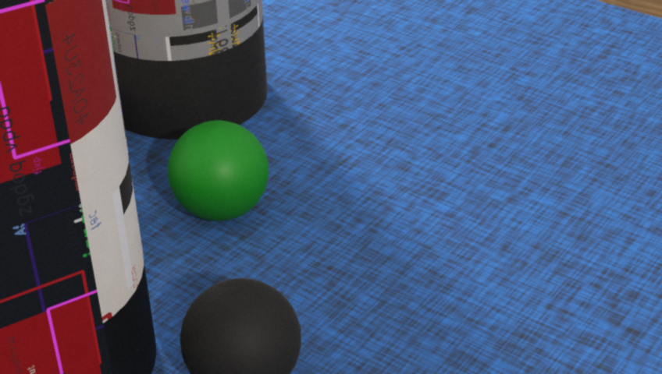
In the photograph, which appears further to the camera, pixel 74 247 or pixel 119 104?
pixel 119 104

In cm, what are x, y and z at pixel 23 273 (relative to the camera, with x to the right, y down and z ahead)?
(-6.3, 1.8, 24.1)

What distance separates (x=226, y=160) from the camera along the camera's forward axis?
17.61 inches

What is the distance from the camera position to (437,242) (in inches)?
18.06

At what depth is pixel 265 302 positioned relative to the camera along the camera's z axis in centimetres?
37.6

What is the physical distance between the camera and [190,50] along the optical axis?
496 mm

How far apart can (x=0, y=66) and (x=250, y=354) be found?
17.5 centimetres

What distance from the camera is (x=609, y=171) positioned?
495 millimetres

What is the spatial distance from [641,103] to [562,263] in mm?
125

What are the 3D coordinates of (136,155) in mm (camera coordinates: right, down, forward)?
(-84, -14, 512)

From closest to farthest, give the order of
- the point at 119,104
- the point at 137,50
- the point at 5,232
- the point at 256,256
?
the point at 5,232 → the point at 119,104 → the point at 256,256 → the point at 137,50

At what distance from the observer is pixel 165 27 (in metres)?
0.488

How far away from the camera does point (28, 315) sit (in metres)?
0.247

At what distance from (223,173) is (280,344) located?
95 millimetres

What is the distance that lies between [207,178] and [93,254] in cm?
10.2

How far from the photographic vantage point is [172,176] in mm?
456

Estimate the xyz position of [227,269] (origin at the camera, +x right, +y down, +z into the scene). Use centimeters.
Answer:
(-3.9, 3.1, 44.8)

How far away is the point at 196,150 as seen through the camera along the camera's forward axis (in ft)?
1.473

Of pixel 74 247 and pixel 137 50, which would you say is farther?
pixel 137 50

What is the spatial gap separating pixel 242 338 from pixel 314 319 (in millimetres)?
60

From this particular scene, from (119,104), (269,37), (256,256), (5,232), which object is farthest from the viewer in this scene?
(269,37)

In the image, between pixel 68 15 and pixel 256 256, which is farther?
pixel 256 256

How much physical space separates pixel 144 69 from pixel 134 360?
0.157 meters
